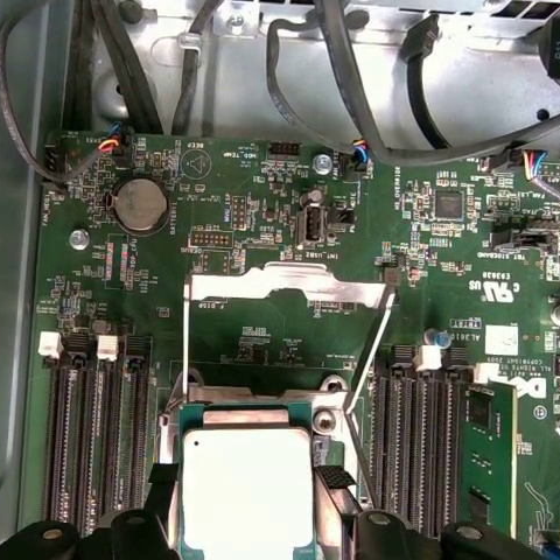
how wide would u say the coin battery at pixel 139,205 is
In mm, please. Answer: About 22 millimetres
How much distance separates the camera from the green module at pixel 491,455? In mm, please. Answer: About 155 millimetres
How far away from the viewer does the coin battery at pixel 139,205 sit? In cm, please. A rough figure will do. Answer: About 18 centimetres
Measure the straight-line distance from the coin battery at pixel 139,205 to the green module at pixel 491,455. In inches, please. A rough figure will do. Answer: About 6 inches
